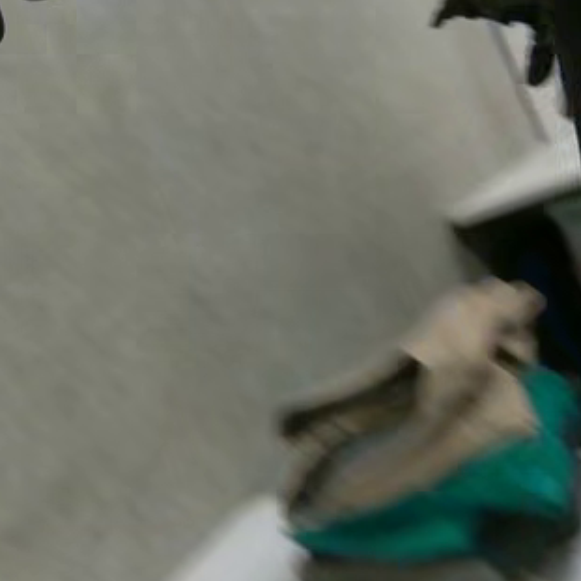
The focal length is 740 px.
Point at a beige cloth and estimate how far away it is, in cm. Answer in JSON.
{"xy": [374, 438], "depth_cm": 56.6}
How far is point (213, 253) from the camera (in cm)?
107.5
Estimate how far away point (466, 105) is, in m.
2.139
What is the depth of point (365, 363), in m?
1.294
